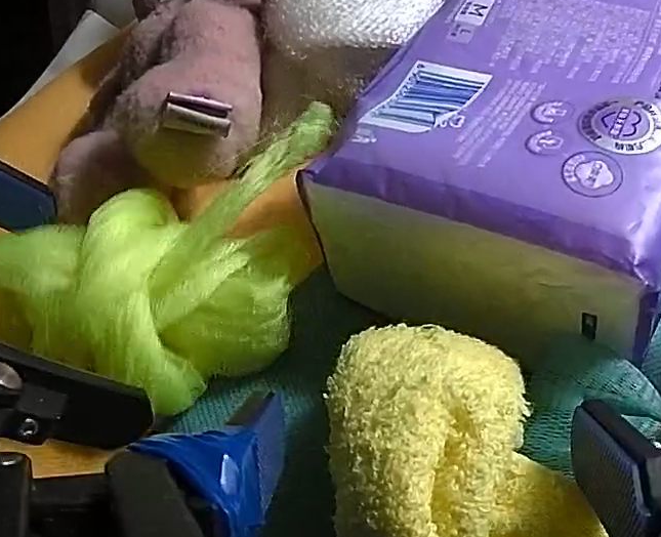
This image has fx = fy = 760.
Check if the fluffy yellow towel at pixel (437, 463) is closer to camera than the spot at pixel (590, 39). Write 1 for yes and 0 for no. 1
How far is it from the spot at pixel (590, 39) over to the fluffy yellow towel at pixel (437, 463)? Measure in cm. It's about 13.7 centimeters.
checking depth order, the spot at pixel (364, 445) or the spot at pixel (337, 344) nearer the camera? The spot at pixel (364, 445), by the look of it.
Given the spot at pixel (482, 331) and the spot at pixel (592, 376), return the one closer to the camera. The spot at pixel (592, 376) is nearer.
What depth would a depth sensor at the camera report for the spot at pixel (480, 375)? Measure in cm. 16.0 centimeters.
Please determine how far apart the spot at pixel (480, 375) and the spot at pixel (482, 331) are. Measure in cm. About 4.9 centimeters.
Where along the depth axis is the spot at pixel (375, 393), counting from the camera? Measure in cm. Looks like 16.2 centimeters.
